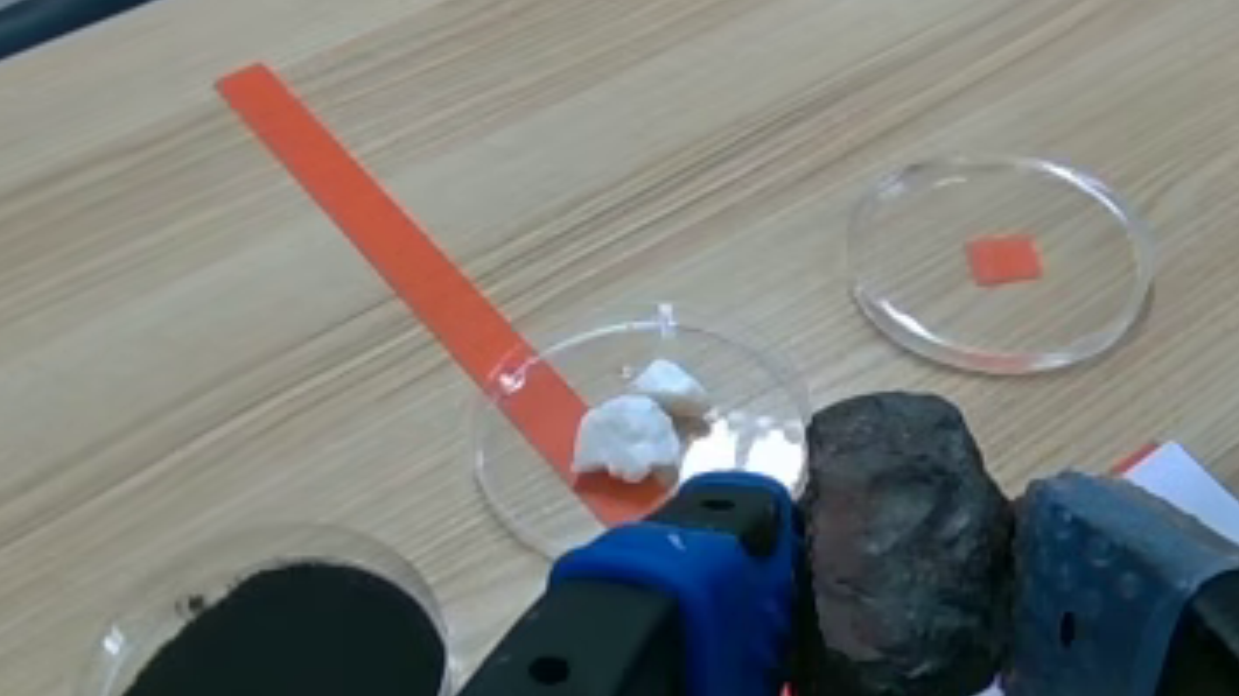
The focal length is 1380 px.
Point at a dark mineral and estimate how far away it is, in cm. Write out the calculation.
Location: (911, 526)
Edge pixels: (806, 575), (1009, 575)
Size in the image = 1009 - 806 = 203 px
True size ≈ 2.2 cm
Depth = focal length × true size / size in the image = 1380 × 2.2 / 203 = 15.0 cm
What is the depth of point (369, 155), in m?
0.448
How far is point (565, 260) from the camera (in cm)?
41.6
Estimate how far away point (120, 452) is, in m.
0.373
